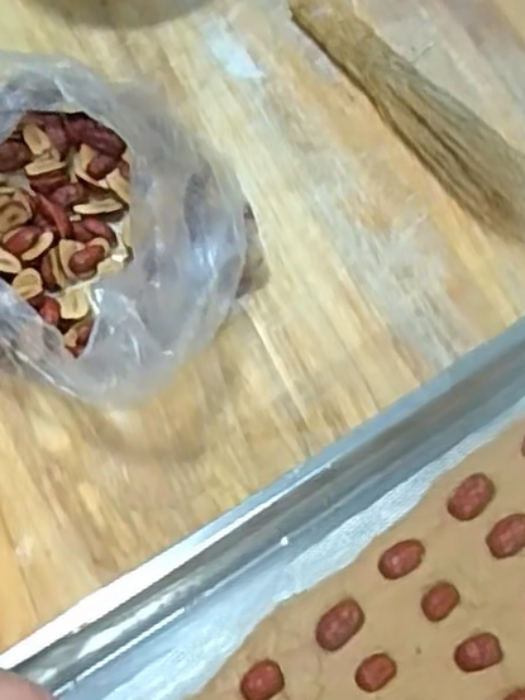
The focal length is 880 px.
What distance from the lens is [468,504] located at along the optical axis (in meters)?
0.553

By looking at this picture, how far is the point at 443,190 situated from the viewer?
0.660 m

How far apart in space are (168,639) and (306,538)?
4.01 inches

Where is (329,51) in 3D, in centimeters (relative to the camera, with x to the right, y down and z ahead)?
(5.4, -24.0, 68.4)

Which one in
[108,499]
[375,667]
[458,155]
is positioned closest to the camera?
[375,667]

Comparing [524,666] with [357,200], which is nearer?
[524,666]

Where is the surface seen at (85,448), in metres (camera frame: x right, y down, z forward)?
(-0.117, 0.064, 0.585)

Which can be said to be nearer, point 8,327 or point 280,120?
point 8,327

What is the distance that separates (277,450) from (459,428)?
11.9 cm

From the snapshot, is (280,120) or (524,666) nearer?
(524,666)

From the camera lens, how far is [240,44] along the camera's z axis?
711 mm

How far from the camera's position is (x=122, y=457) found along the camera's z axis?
58.5cm

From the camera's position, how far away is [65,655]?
0.505 meters

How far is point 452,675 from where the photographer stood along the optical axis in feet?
1.694

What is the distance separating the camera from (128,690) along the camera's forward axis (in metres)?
0.527

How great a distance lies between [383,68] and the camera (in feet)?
2.162

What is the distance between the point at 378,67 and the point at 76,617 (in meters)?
0.443

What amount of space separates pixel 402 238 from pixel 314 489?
0.690 feet

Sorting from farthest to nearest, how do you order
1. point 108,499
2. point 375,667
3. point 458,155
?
point 458,155, point 108,499, point 375,667

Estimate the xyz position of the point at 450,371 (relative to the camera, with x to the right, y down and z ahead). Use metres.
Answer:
(0.118, 0.012, 0.553)

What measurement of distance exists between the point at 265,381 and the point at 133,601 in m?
0.171

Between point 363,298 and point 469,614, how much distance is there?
0.720 ft

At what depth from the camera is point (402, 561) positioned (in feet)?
1.773
